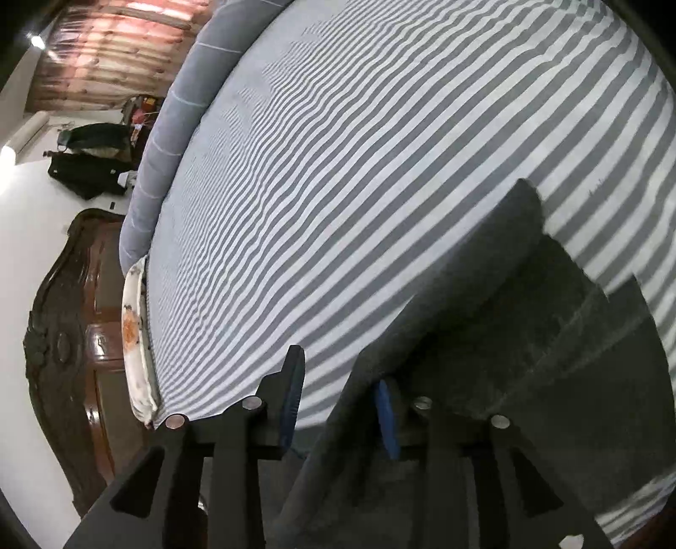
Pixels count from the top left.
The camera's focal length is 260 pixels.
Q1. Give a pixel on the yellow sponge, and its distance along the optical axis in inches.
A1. not found

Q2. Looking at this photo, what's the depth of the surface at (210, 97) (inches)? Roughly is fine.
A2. 22

